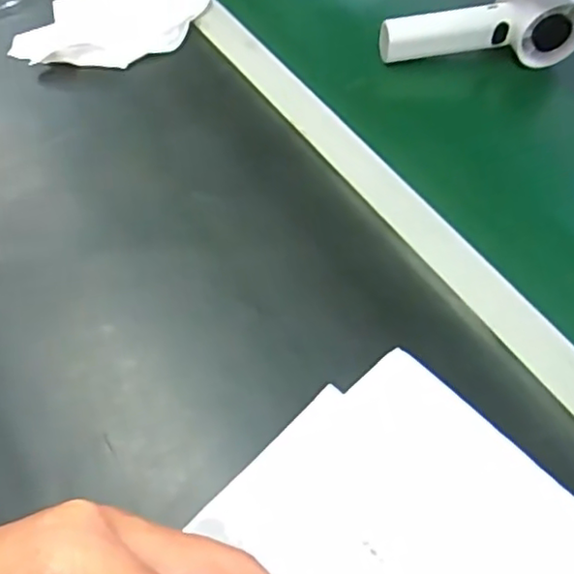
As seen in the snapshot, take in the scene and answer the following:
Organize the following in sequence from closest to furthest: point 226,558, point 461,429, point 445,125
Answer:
point 226,558, point 461,429, point 445,125

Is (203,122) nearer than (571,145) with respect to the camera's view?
Yes

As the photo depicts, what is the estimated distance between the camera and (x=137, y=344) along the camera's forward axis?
0.38 m

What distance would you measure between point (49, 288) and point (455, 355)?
25.2 cm

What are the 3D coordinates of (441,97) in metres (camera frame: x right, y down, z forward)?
(0.133, -0.163, 0.553)

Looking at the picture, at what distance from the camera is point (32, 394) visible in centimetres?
36.0

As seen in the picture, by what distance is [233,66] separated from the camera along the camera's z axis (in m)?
0.50

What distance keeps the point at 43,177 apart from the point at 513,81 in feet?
1.28

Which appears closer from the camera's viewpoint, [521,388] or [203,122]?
[521,388]

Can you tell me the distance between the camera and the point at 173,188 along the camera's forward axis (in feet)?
1.43

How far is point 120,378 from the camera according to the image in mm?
366

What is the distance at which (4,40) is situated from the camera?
517 mm

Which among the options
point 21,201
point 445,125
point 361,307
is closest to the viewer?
point 361,307

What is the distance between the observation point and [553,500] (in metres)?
0.33

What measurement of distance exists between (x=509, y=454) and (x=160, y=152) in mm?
300

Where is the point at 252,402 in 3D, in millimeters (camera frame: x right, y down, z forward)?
(-19, 64, 352)

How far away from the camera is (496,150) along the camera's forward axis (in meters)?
0.58

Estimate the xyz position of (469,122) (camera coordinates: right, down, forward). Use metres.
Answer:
(0.161, -0.145, 0.567)

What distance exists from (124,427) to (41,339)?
81 millimetres

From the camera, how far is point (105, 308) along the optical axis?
0.39 meters

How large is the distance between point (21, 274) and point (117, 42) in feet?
0.70

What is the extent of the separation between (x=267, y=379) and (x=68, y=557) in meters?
0.20

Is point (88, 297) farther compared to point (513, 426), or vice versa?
point (88, 297)
